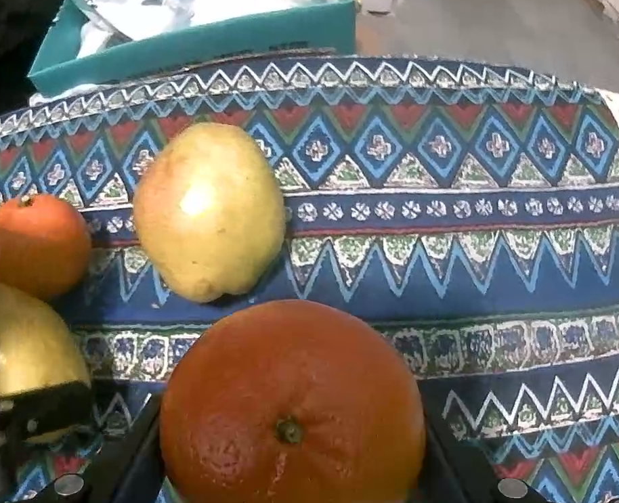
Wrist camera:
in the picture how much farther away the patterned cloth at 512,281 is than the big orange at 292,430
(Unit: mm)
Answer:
124 millimeters
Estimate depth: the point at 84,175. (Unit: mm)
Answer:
247 millimeters
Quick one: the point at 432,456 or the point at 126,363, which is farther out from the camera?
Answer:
the point at 126,363
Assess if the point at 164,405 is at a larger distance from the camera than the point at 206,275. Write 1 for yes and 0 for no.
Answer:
0
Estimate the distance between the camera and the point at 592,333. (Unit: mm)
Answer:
174 millimeters
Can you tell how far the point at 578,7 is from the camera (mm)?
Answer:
1076 millimeters
